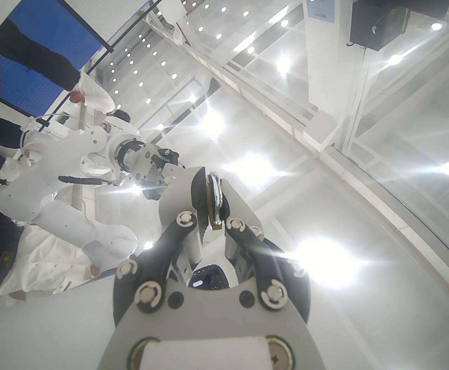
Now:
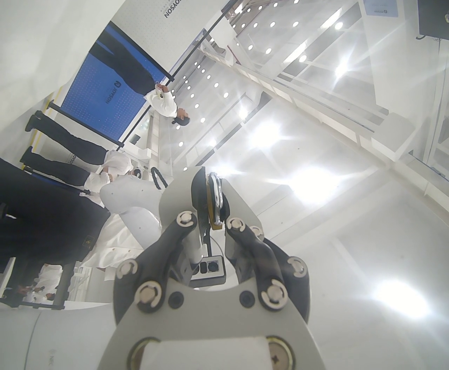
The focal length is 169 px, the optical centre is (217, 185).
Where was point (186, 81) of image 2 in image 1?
[128, 54]
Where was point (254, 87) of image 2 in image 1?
[204, 72]
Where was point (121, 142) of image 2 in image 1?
[45, 120]
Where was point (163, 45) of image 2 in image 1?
[101, 10]
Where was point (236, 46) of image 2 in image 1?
[186, 24]
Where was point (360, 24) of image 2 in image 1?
[302, 25]
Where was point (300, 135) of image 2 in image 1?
[245, 125]
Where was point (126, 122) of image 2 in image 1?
[51, 96]
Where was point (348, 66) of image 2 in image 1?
[289, 64]
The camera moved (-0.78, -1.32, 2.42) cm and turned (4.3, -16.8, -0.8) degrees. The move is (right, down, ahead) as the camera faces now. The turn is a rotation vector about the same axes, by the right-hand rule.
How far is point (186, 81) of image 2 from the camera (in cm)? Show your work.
In image 1: (128, 54)
Lens distortion: too large to triangulate
Estimated depth ≈ 1276.8 cm
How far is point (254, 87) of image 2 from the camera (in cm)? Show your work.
In image 1: (204, 72)
Lens distortion: small
Without the rotation = (204, 72) rotated by (-4.3, 16.8, 0.8) degrees = (255, 88)
Parallax in x = 255 - 254 = 1 px, too small to triangulate
Estimated depth ≈ 912.6 cm
